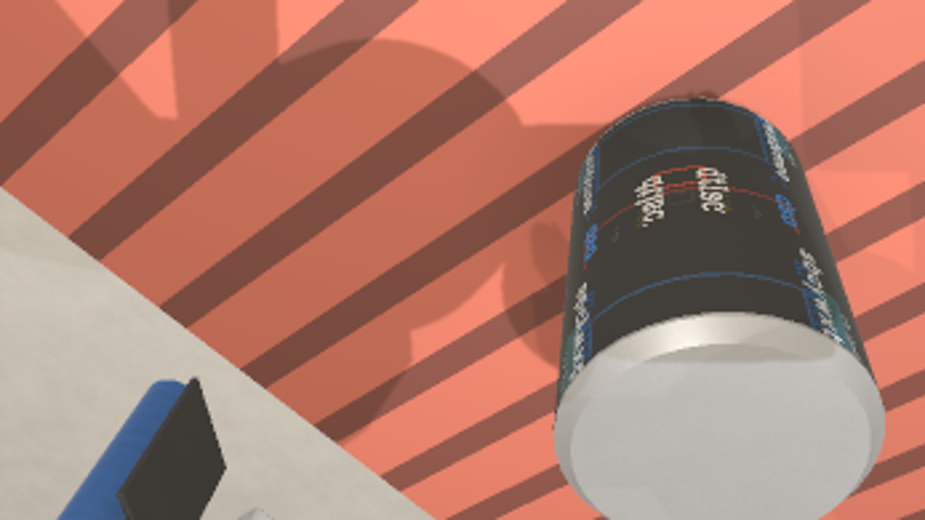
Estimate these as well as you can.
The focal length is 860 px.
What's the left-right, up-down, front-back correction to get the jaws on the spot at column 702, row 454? Right: 2.5 cm, down: 6.2 cm, forward: 6.1 cm
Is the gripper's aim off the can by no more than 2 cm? No
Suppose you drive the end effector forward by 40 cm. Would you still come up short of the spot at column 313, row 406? No
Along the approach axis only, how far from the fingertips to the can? 5.9 cm
